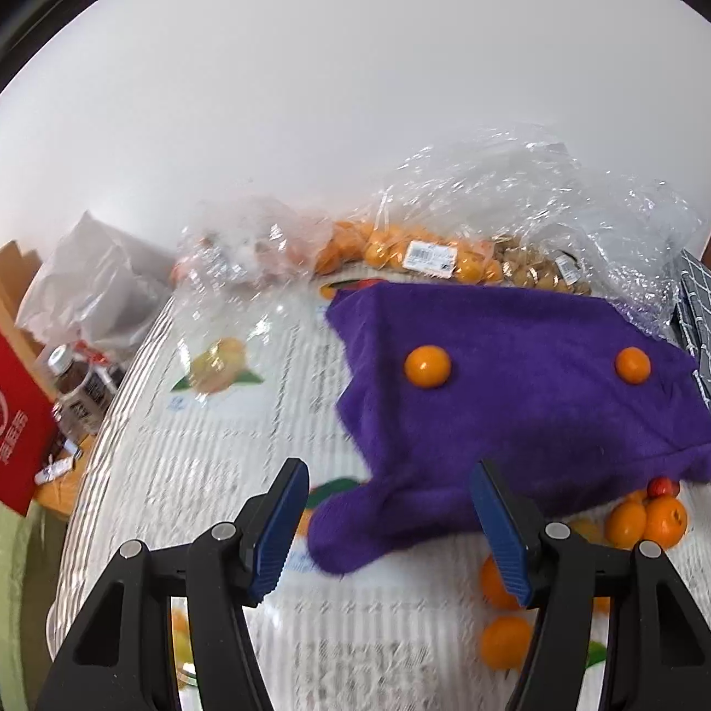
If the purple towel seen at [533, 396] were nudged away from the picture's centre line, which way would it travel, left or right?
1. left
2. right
2

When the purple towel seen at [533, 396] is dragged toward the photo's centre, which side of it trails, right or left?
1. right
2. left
1

